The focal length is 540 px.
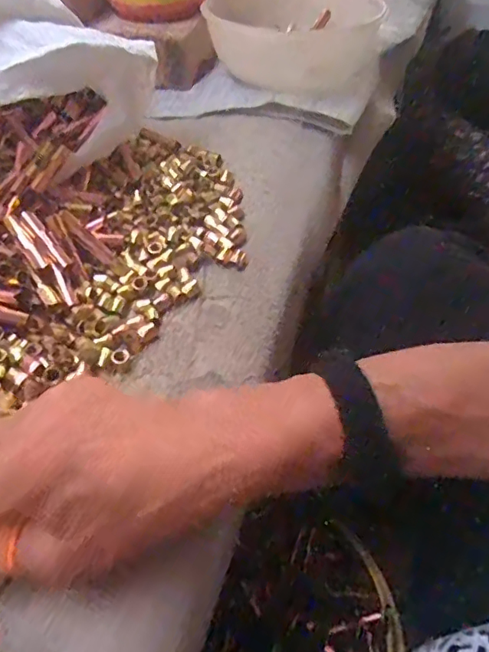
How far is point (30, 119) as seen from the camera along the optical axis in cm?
42.2

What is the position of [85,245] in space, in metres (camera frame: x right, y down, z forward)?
(-0.103, -0.052, 0.345)

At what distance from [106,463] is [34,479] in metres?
0.027

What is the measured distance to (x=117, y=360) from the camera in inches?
12.23

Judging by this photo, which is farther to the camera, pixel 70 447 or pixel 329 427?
pixel 329 427

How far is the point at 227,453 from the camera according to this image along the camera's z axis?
9.59 inches

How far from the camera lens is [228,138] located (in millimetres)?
415

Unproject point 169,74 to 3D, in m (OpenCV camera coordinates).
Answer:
(-0.067, -0.222, 0.452)

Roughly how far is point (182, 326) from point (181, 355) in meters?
0.021

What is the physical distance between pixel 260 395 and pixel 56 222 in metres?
0.174

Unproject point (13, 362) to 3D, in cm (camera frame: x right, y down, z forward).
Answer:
(-12.8, 1.9, 30.6)

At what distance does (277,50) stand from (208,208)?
156 mm

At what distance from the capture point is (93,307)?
0.334 metres

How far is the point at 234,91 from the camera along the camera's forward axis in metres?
0.435

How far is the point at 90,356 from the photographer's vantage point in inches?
12.42

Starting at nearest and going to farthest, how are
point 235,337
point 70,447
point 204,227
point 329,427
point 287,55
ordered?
point 70,447 < point 329,427 < point 235,337 < point 204,227 < point 287,55

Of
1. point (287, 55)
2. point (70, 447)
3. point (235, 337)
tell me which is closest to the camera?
point (70, 447)

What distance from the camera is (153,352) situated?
32.0cm

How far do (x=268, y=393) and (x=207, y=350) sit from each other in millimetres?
63

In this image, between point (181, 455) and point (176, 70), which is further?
point (176, 70)

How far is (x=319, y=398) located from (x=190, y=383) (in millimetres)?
82

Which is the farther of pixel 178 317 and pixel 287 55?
pixel 287 55

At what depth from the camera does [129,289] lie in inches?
13.40
